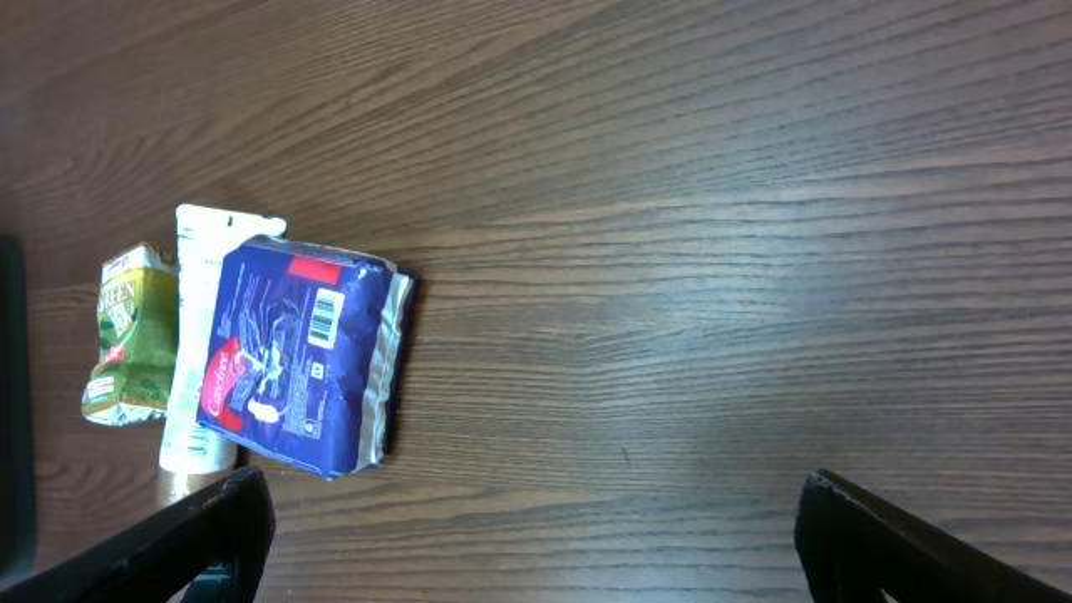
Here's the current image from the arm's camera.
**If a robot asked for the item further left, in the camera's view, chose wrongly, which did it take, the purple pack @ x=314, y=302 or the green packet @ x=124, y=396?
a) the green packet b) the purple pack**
b

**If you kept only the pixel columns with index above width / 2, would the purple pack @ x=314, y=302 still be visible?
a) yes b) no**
b

